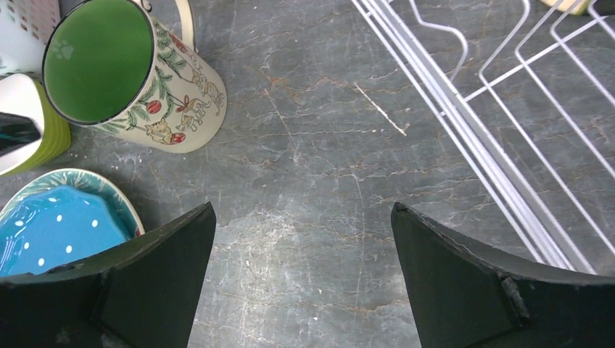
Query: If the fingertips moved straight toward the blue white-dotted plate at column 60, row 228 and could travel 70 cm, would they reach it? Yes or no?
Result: Yes
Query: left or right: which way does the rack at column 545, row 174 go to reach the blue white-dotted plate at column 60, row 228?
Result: Left
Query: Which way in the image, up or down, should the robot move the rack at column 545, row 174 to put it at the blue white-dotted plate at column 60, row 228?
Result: Down
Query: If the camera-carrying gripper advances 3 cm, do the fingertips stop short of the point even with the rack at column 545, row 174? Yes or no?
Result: Yes
